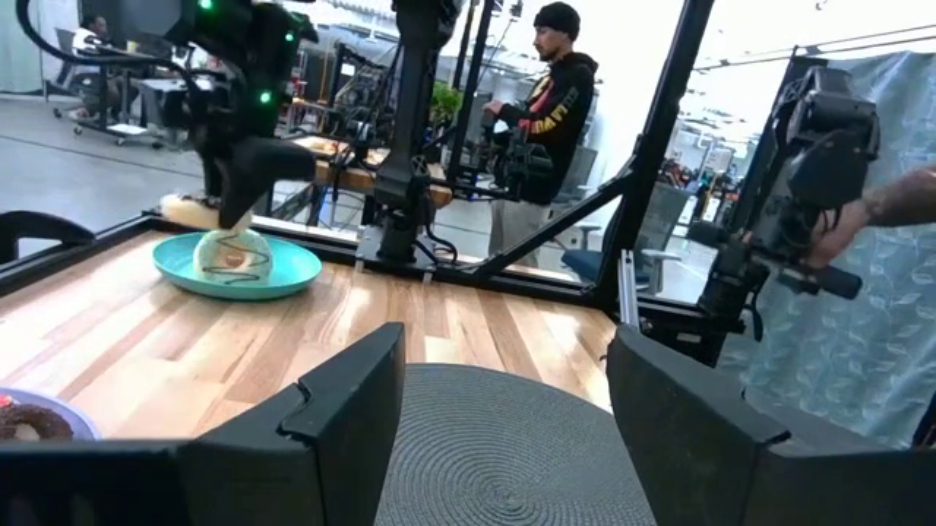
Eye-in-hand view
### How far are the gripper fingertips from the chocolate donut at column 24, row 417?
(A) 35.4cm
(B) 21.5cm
A

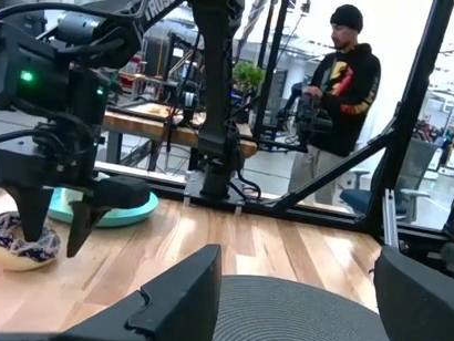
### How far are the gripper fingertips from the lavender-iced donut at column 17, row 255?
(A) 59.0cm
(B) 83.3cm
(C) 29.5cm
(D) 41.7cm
D

